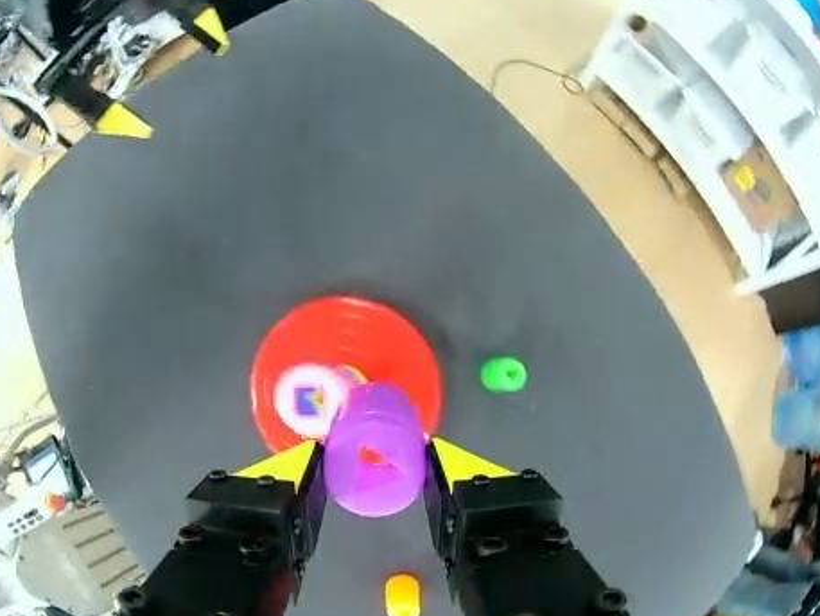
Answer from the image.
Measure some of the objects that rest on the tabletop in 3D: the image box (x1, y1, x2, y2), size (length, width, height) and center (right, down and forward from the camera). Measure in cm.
green cylinder: [481, 357, 528, 393]; [2.7, 2.6, 5.2]; [7.9, 5.8, 32.4] cm

